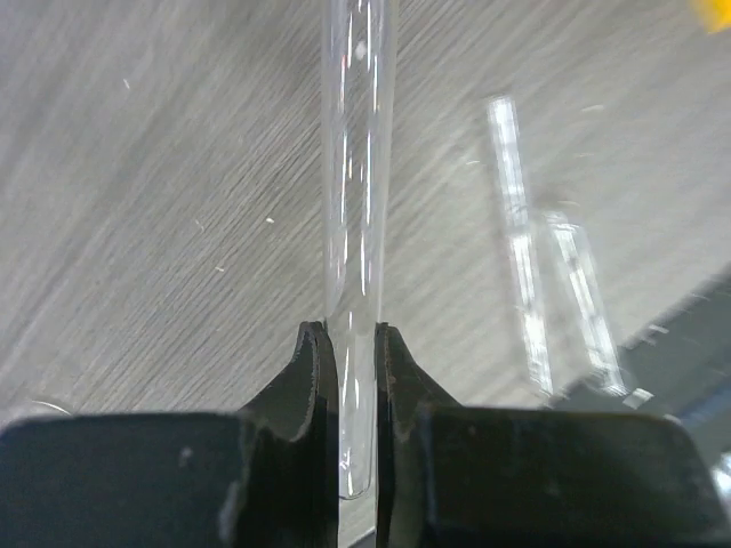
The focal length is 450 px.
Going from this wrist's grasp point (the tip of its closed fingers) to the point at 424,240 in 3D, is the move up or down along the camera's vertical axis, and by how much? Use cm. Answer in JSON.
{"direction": "up", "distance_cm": 3.5}

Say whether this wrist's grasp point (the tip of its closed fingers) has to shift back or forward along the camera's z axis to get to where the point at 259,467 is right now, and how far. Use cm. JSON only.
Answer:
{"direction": "back", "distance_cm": 11.4}

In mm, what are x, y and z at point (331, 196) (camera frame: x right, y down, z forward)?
(-15, -35, 197)

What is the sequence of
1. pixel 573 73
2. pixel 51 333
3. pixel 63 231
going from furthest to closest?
pixel 51 333 > pixel 63 231 > pixel 573 73

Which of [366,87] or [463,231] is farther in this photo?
[463,231]

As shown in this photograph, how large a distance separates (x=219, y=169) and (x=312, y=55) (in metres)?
0.061

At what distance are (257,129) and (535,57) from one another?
0.116 m

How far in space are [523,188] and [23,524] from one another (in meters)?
0.199

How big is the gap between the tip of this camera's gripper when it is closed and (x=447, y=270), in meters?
0.078

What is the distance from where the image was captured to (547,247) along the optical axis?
0.207 meters

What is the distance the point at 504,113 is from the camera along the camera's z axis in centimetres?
18.5

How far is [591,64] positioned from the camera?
178 millimetres

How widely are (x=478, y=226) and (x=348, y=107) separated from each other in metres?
0.077

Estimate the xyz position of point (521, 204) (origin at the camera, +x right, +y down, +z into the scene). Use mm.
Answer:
(69, -32, 200)

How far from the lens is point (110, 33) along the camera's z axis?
17.3cm

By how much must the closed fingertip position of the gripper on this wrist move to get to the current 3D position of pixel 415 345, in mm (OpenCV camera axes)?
(28, 17, 78)

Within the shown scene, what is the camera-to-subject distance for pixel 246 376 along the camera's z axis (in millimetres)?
234

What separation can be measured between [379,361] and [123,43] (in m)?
0.164

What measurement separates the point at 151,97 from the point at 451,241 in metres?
0.142

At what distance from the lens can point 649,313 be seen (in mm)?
221

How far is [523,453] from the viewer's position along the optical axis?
3.3cm

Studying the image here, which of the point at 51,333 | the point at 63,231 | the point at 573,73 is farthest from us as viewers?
the point at 51,333

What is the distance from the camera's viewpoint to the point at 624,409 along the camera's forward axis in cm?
24.4

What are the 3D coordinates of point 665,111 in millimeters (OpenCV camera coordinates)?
(124, -69, 185)

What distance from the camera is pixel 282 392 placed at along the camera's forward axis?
8.8cm

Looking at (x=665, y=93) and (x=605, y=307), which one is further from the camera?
(x=605, y=307)

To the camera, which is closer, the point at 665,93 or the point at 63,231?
the point at 665,93
